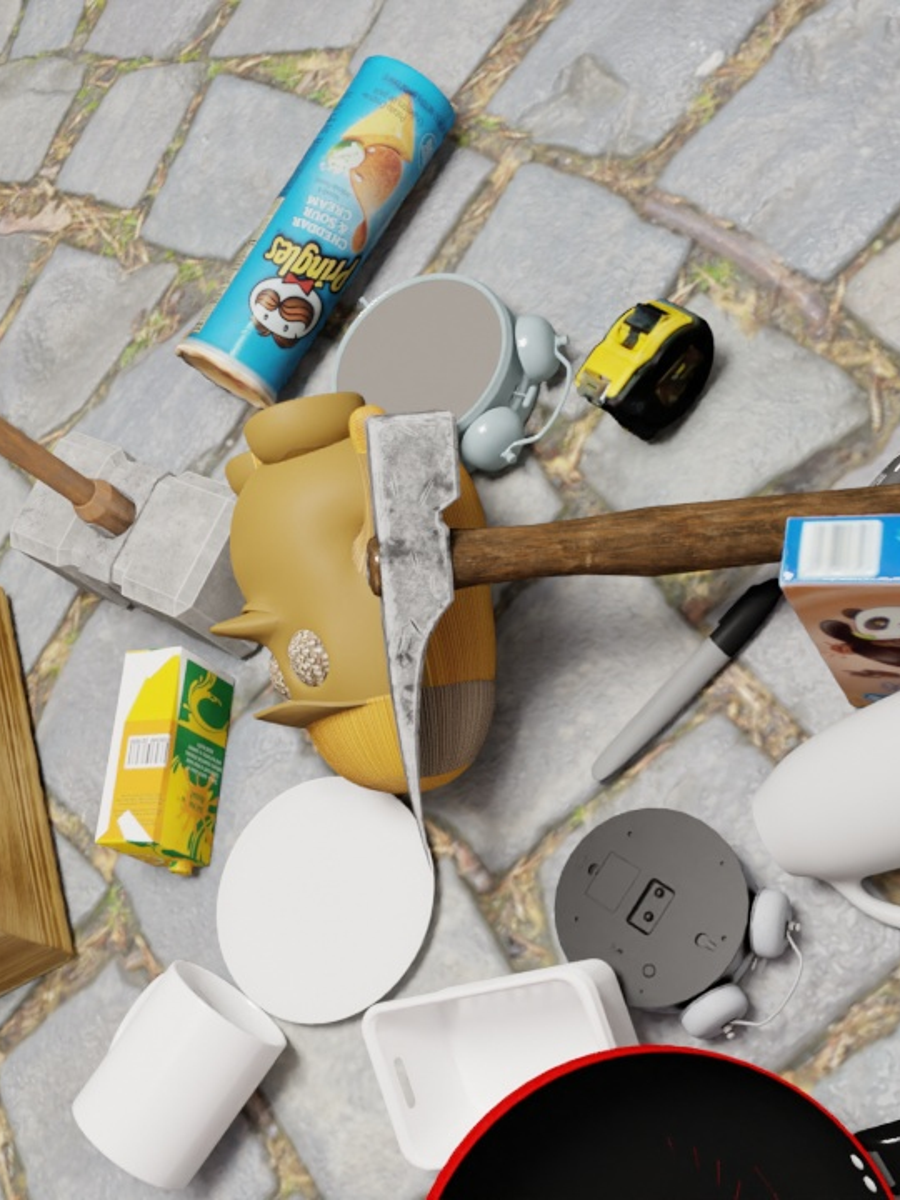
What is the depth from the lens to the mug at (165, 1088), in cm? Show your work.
Edge pixels: (234, 987), (110, 1162)
True size parallel to the image plane ≈ 11.5 cm
Size in pixels = √((234 - 110)² + (1162 - 987)²) = 214 px
Focal length ≈ 1530 px
Distance from the camera = focal length · true size / size in pixels = 1530 · 11.5 / 214 = 82.2 cm
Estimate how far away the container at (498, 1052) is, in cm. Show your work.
Edge pixels: (382, 1097), (629, 1013)
True size parallel to the image plane ≈ 12.2 cm
Size in pixels = √((629 - 382)² + (1097 - 1013)²) = 261 px
Distance from the camera = focal length · true size / size in pixels = 1530 · 12.2 / 261 = 71.5 cm
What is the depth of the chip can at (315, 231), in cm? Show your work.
Edge pixels: (422, 72), (219, 385)
True size parallel to the image plane ≈ 23.9 cm
Size in pixels = √((422 - 219)² + (385 - 72)²) = 373 px
Distance from the camera = focal length · true size / size in pixels = 1530 · 23.9 / 373 = 98.0 cm
